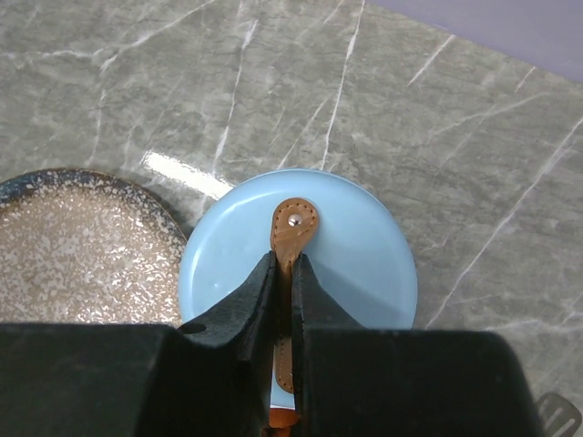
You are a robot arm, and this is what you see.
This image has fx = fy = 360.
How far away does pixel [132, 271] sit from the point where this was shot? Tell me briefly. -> 332 millimetres, roughly.
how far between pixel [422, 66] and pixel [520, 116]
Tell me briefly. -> My estimate is 103 millimetres.
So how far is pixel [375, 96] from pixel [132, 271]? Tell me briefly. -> Roughly 282 millimetres in a straight line.
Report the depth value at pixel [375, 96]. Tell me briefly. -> I'd say 339 millimetres.
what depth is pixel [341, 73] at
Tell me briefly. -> 342 millimetres from the camera.
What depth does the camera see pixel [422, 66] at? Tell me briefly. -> Pixel [422, 66] sits about 339 millimetres away.
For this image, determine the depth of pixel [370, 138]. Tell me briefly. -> Approximately 337 millimetres.
